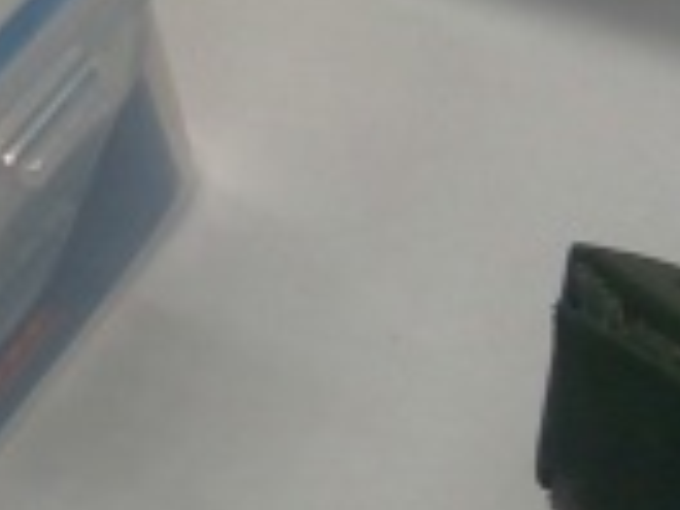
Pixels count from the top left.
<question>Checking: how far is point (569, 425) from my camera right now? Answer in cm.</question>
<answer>10.0 centimetres</answer>
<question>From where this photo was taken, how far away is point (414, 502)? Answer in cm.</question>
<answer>17.7 centimetres</answer>
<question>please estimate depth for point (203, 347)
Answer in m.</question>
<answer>0.194 metres</answer>
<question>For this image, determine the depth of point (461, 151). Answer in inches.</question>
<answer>8.4 inches</answer>
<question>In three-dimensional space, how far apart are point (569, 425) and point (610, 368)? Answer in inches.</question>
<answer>0.3 inches</answer>
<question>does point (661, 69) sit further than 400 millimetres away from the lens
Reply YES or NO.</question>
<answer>NO</answer>
